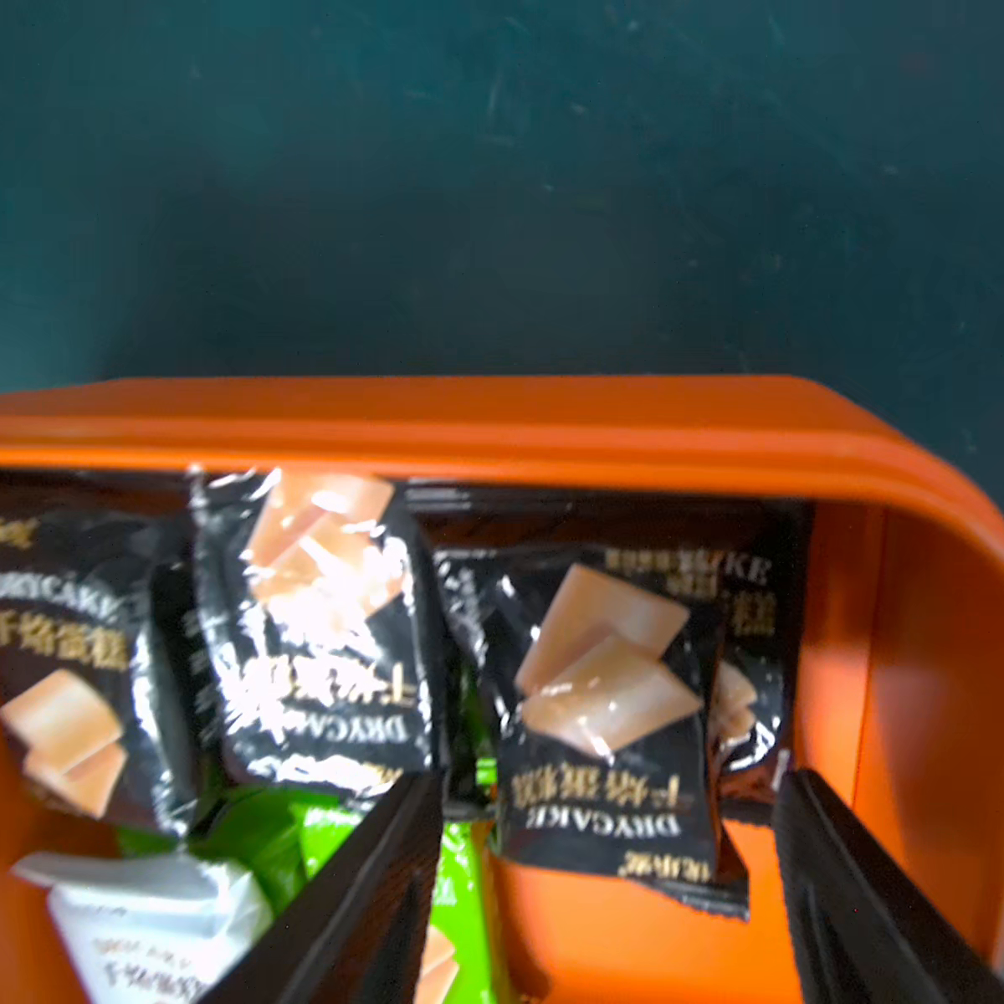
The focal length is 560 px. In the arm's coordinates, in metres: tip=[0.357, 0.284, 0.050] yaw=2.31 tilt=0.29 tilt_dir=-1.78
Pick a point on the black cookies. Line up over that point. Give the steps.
Black cookies: at (607, 696)
Spot straight below the gripper: (614, 810)
Offset right in the image ≈ -0.001 m
Offset up in the image ≈ 0.021 m
Image right, in the arm's axes = (cos(yaw), sin(yaw)) = (cos(2.31), sin(2.31)) = (-0.674, 0.739)
Image up, in the arm's axes = (-sin(yaw), cos(yaw)) = (-0.739, -0.674)
Move = offset right * image right + offset up * image up = -0.001 * (-0.674, 0.739) + 0.021 * (-0.739, -0.674) = (-0.015, -0.015) m
New position = tip + move = (0.357, 0.284) + (-0.015, -0.015) = (0.342, 0.269) m
Distance to move = sqrt((-0.015)^2 + (-0.015)^2) = 0.021 m
Lined up before moving (within 0.02 m)? 0.021 >= 0.02, so no
